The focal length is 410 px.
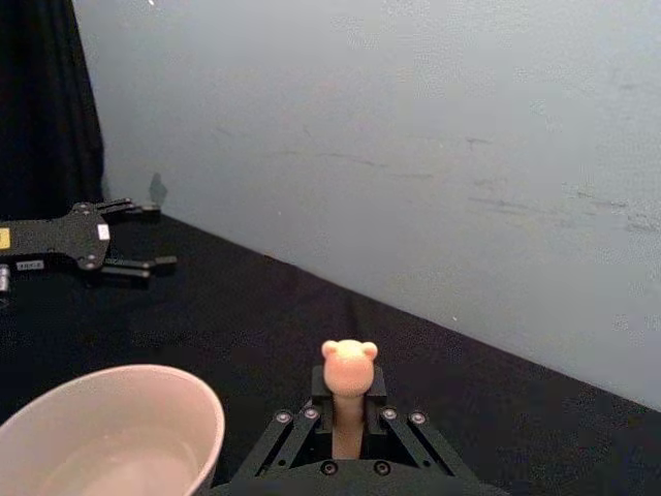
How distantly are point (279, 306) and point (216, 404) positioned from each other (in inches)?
10.16

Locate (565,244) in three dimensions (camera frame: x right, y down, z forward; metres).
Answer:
(0.230, -0.004, 0.392)

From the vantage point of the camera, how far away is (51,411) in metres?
0.264

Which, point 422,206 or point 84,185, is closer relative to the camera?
point 422,206

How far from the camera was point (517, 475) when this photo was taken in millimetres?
310

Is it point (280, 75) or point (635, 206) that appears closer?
point (635, 206)

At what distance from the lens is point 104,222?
37.2cm

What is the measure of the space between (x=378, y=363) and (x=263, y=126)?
37.2 cm

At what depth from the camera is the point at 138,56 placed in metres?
0.732

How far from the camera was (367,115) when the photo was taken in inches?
19.09

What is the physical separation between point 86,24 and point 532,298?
0.942 metres

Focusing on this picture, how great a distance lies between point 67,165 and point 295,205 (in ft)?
1.974

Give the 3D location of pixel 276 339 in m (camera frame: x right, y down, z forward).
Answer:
(-0.058, 0.102, 0.454)

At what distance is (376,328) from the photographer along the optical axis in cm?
48.0

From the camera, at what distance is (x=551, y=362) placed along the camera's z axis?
0.432 metres

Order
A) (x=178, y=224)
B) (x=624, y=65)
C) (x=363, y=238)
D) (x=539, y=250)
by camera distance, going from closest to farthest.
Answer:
(x=624, y=65), (x=539, y=250), (x=363, y=238), (x=178, y=224)

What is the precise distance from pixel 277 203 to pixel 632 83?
1.451 feet

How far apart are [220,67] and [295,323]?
1.333ft

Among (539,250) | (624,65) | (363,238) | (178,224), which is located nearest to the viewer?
(624,65)

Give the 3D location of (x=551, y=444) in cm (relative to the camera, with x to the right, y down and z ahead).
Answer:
(18.6, 16.4, 33.6)

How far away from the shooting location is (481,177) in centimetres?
42.3

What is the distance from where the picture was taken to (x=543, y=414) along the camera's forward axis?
365 mm
